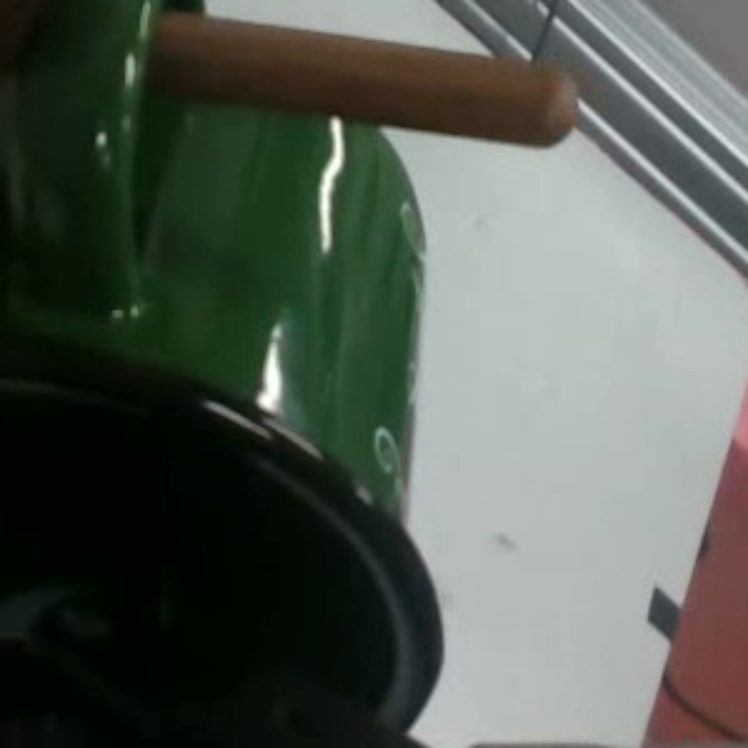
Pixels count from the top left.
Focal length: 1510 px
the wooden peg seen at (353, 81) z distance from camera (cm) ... 16.0
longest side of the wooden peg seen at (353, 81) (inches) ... 1.8
